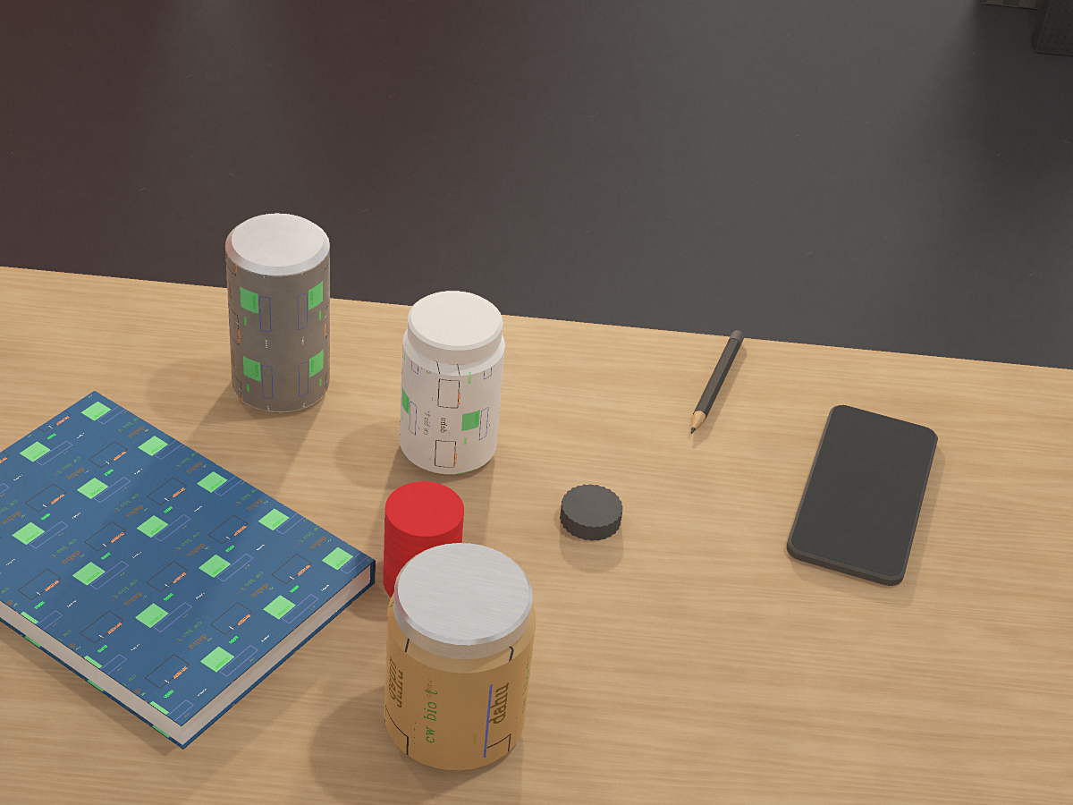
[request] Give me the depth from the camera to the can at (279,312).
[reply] approximately 1.11 meters
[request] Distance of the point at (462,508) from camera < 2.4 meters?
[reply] yes
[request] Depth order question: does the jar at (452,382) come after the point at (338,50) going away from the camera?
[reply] no
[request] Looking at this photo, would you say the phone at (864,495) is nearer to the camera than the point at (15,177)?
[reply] yes
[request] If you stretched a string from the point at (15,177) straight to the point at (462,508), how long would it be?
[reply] approximately 2.06 meters
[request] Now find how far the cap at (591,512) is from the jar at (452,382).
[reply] approximately 0.12 meters
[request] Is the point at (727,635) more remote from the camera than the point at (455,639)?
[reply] yes
